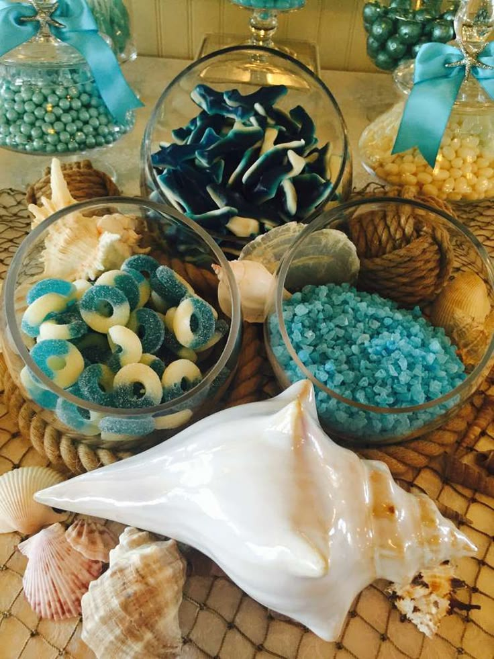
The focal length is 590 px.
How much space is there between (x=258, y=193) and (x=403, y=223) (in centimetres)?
12

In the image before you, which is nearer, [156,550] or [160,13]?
[156,550]

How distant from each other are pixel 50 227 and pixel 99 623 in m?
0.27

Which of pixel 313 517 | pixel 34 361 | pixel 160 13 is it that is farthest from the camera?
pixel 160 13

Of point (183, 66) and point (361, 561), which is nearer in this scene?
point (361, 561)

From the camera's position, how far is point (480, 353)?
457mm

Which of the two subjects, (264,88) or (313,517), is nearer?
(313,517)

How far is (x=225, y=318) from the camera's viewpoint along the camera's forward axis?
454mm

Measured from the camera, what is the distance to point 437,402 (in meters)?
0.37

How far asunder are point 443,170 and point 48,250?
40 cm

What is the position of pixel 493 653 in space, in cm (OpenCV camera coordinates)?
(15, 19, 36)

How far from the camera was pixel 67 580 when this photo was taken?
358 mm

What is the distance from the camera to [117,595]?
1.09 ft

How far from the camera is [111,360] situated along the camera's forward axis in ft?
1.28

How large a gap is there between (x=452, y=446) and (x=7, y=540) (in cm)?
32

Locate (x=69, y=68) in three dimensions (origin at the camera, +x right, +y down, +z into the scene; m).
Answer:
(-0.18, -0.27, 0.61)

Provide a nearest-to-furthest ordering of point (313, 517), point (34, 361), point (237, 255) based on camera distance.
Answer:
point (313, 517)
point (34, 361)
point (237, 255)

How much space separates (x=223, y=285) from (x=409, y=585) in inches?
9.3

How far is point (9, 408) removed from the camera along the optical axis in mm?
431

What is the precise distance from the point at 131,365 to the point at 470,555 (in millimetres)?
240

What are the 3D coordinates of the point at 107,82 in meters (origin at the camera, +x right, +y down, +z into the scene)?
(-0.14, -0.25, 0.59)

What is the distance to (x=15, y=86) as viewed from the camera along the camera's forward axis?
0.60 meters

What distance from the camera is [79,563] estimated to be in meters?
0.37
